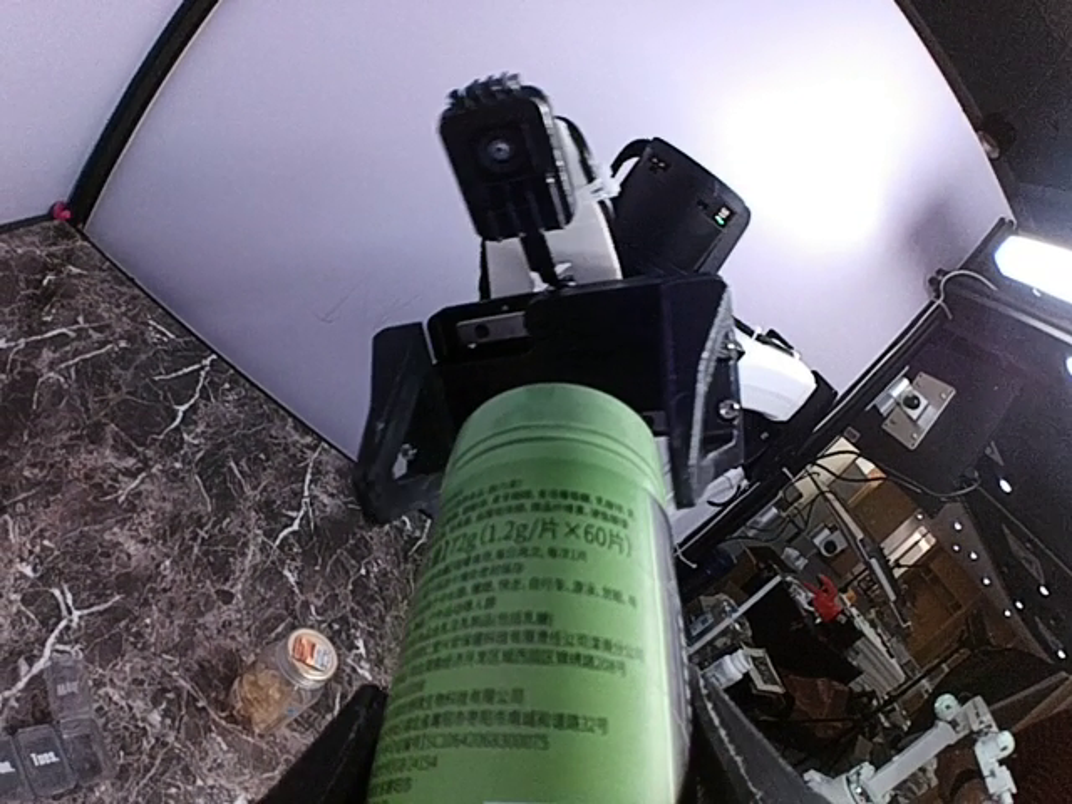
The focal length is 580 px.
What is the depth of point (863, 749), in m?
2.687
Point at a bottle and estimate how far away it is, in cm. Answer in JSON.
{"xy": [541, 690], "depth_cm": 6.5}
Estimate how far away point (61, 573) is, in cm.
30.6
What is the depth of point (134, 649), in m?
0.316
